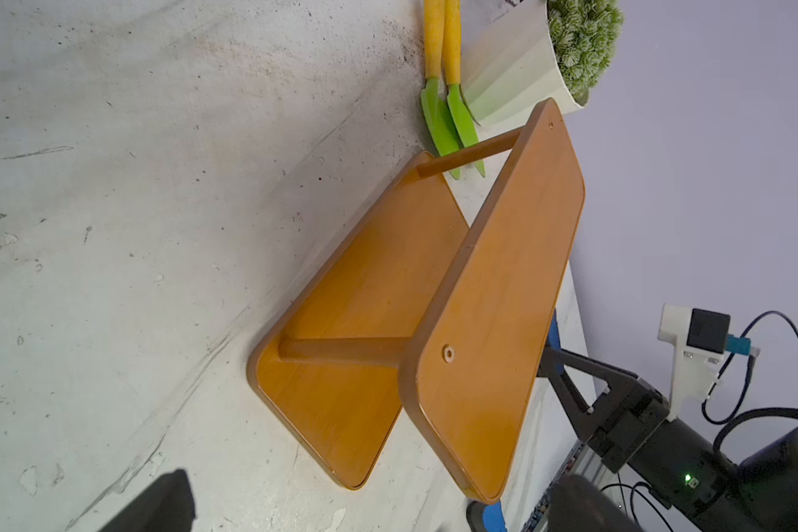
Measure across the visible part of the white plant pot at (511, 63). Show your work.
True size ~ 11.3 cm
Edges: (462, 85), (554, 53)
Size in the image = sqrt((554 - 462)**2 + (85 - 53)**2) = 97 px
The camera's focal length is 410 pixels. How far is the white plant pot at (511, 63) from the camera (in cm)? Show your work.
Distance = focal length * true size / size in the image = 410 * 11.3 / 97 = 47.8 cm
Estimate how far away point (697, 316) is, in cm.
34.4
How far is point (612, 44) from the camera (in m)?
0.460
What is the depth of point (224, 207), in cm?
28.1
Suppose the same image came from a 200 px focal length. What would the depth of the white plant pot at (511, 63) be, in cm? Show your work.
Distance = focal length * true size / size in the image = 200 * 11.3 / 97 = 23.3 cm
